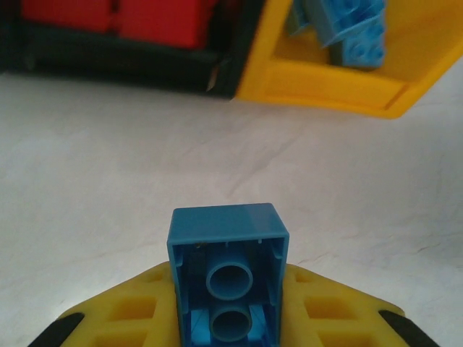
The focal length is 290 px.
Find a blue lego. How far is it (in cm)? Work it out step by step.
Position in the image: (227, 249)
Edge pixels: (172, 275), (283, 275)
Apparent size = 283 - 172 = 111 px
Physical size ≈ 2.9 cm
Distance from the camera = focal length × physical size / apparent size = 290 × 2.9 / 111 = 7.6 cm
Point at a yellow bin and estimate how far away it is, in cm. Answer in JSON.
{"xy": [288, 70], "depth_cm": 15.7}
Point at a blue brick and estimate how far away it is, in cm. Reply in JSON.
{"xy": [362, 50], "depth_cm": 19.1}
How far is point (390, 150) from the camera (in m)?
0.234
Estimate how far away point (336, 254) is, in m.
0.229
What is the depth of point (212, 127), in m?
0.196
